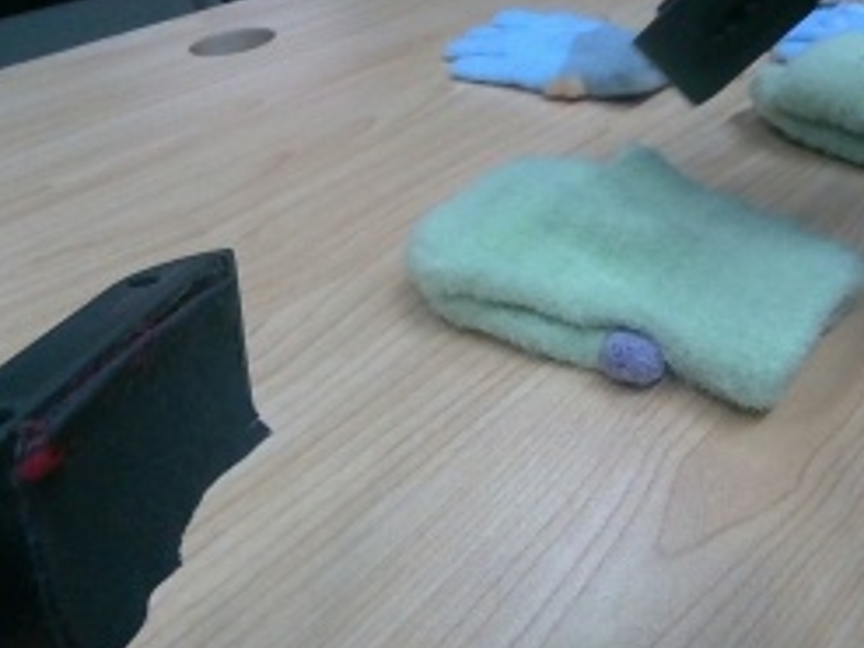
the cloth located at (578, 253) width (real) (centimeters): 10.4
